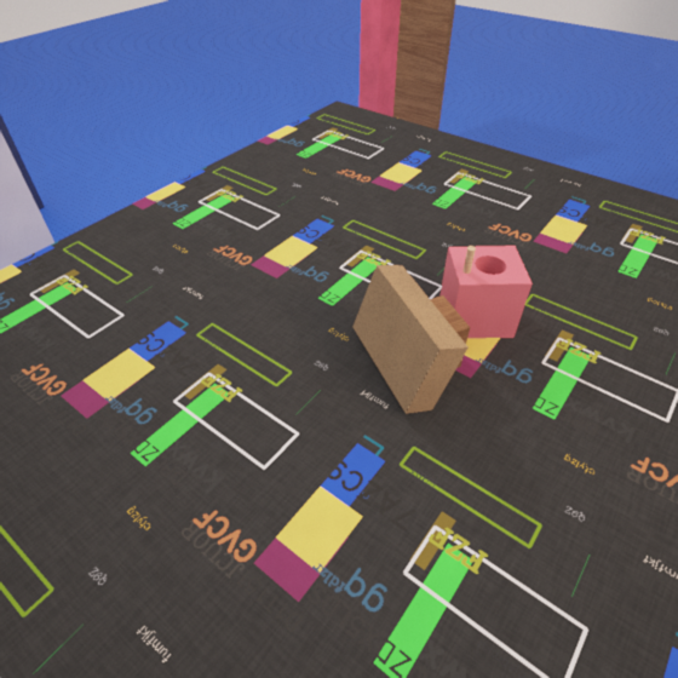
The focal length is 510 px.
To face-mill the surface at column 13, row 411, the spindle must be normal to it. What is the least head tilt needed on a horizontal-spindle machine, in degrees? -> 90
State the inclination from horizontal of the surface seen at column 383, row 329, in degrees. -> 72
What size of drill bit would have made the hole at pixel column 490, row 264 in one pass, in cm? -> 3.3
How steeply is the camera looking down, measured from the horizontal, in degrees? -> 45
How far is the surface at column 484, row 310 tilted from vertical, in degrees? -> 0
